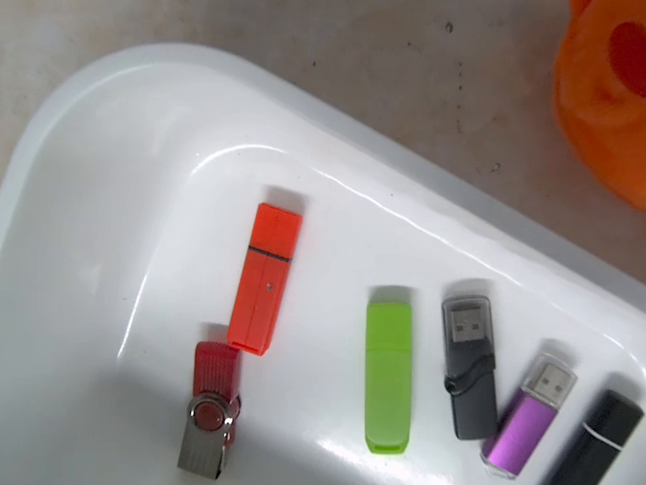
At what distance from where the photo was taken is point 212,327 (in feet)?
0.639

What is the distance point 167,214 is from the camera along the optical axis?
193 millimetres

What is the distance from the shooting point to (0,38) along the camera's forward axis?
196 mm

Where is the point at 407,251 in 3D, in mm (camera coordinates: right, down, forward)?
(35, 4, 181)

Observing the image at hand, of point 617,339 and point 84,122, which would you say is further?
point 617,339

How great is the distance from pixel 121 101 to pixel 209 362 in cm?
9.8

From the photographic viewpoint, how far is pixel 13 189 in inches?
5.09

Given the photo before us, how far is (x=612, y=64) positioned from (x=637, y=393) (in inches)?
4.97

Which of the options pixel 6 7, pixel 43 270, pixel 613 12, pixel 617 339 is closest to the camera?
pixel 613 12

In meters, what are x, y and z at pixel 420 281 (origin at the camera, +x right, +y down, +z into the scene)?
(0.041, 0.015, 0.181)

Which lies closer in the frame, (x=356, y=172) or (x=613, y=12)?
(x=613, y=12)

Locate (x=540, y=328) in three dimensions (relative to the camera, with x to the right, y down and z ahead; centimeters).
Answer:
(9.0, 3.3, 17.6)

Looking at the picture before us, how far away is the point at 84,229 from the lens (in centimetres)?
15.9

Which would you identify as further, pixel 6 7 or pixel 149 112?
pixel 6 7

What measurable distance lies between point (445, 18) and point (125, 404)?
200 mm

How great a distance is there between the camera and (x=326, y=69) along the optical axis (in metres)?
0.179

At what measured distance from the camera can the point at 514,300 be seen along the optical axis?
0.580 ft

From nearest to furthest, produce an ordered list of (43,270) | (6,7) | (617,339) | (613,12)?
(613,12) → (43,270) → (617,339) → (6,7)

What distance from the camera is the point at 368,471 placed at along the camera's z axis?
19.0cm

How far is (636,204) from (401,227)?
0.081 metres

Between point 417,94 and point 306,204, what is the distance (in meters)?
0.058

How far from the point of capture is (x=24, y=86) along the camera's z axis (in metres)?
0.197

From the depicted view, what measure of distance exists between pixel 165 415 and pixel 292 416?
0.057 m
